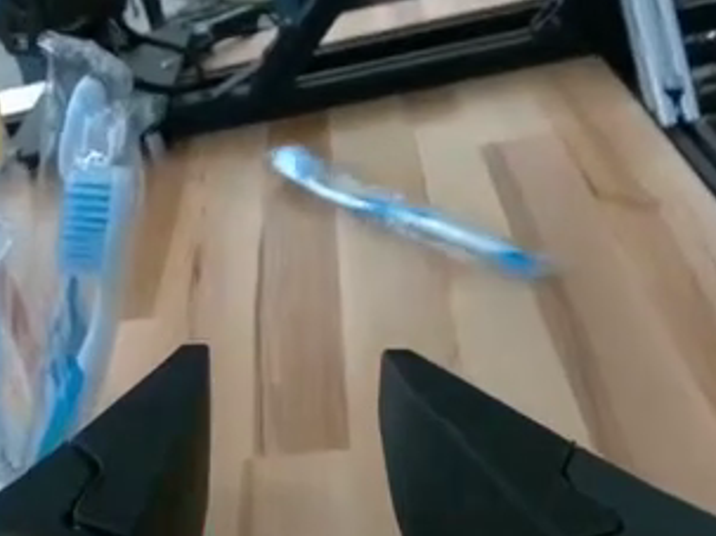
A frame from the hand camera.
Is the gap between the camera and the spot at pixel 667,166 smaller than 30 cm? no
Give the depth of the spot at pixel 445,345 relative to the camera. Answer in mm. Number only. 357
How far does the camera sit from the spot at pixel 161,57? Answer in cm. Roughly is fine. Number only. 62
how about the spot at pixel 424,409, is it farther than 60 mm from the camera yes
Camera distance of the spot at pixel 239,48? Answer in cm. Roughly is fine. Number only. 64
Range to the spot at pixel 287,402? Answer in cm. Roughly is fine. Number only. 34
